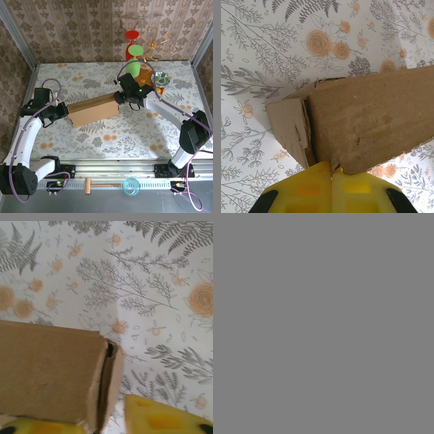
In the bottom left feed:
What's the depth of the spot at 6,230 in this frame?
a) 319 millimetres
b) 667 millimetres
a) 319 millimetres
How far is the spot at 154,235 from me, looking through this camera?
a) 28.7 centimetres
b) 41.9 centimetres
a) 28.7 centimetres
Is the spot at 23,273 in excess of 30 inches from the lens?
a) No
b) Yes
a) No
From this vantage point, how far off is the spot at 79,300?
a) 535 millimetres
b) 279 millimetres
b) 279 millimetres
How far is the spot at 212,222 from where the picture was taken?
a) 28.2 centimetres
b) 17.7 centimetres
a) 28.2 centimetres
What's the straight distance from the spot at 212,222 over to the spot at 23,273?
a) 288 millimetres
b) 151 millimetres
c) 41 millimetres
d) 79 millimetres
a) 288 millimetres
